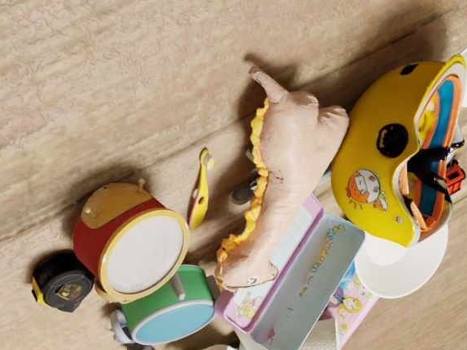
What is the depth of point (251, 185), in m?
0.959
